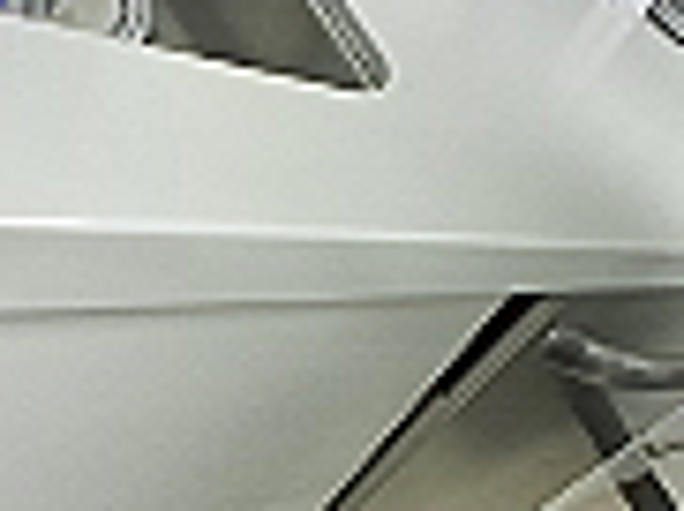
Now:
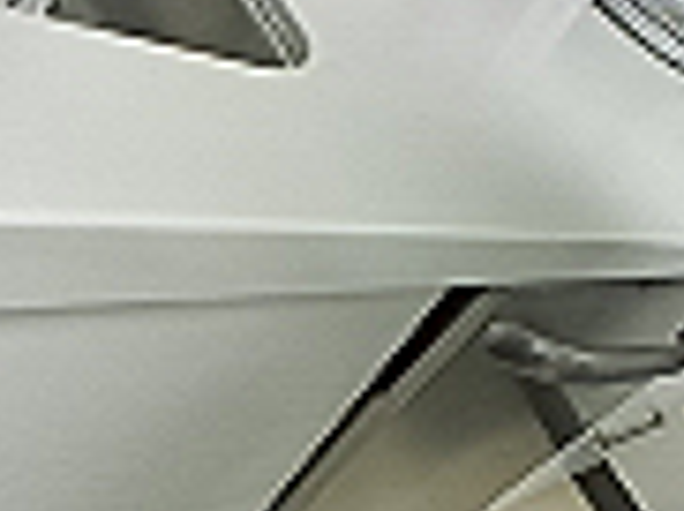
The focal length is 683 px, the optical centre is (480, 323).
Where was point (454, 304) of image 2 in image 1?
[514, 311]
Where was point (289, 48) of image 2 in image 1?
[371, 72]
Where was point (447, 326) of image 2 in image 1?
[505, 332]
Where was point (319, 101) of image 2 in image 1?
[392, 118]
